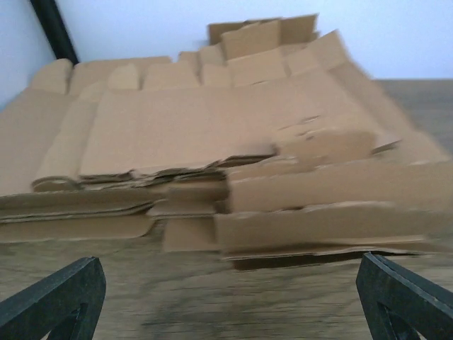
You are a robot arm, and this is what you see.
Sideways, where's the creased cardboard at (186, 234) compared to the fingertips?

0.040 m to the left, roughly.

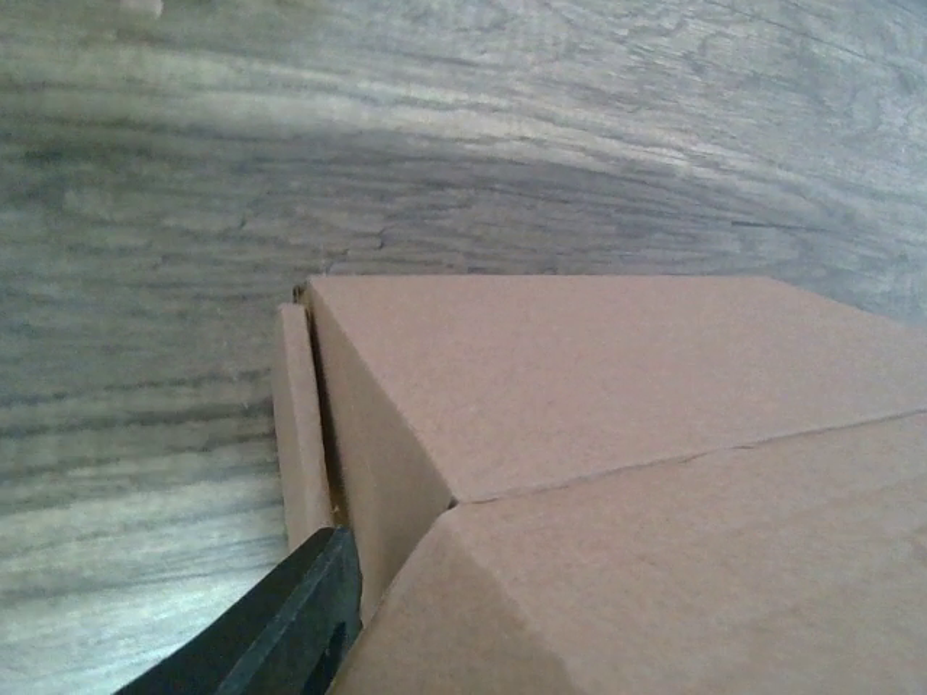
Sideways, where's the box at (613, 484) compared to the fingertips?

0.020 m to the right, roughly.

